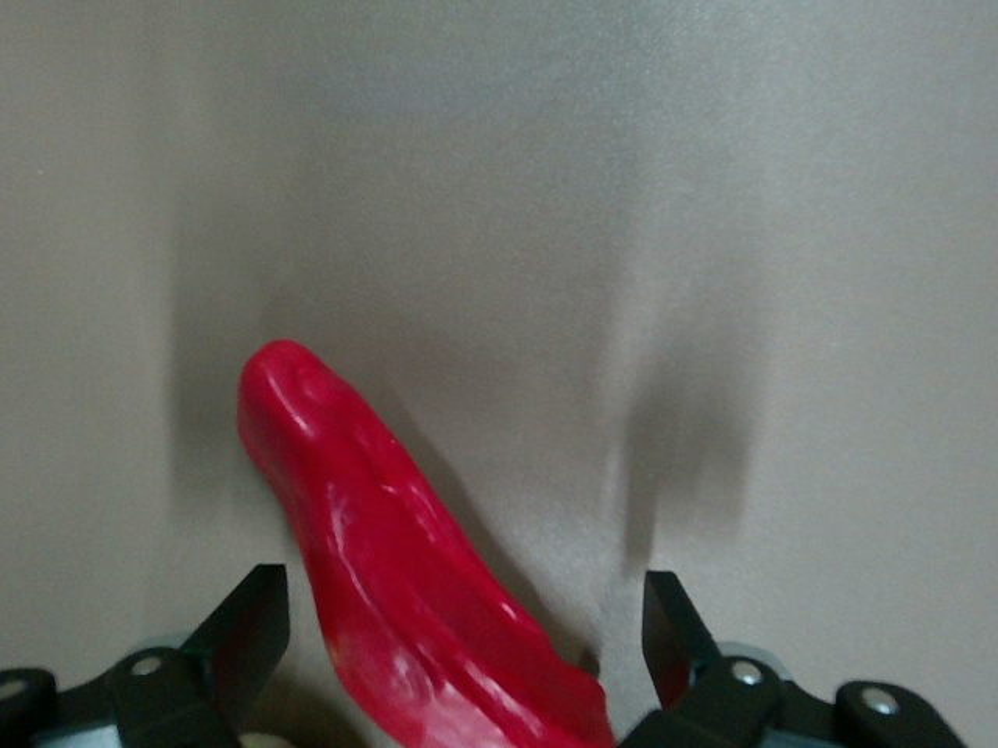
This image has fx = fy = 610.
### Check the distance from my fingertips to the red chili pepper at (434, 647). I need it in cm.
~3.5 cm

